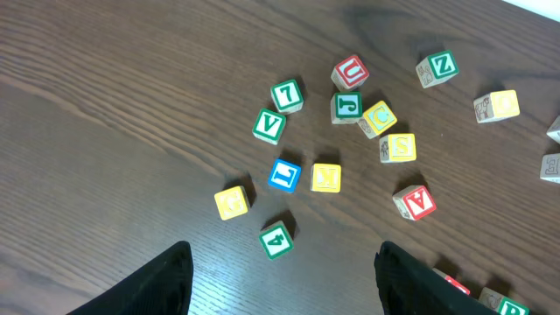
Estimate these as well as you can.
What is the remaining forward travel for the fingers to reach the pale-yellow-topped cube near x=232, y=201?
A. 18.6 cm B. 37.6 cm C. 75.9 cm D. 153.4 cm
A. 18.6 cm
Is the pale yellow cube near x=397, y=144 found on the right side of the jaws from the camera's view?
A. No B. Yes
B. Yes
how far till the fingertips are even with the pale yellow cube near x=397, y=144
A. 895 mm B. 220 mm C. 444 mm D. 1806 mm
B. 220 mm
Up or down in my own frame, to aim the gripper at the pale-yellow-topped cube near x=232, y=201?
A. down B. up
A. down
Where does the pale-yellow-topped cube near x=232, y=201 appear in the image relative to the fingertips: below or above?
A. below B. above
B. above
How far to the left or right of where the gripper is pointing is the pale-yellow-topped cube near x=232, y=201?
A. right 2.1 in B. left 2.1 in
B. left 2.1 in
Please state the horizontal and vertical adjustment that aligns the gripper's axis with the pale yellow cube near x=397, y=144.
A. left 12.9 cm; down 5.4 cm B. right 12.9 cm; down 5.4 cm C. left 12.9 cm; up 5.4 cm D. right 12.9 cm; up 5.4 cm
B. right 12.9 cm; down 5.4 cm
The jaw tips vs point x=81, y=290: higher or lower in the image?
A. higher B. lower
A. higher
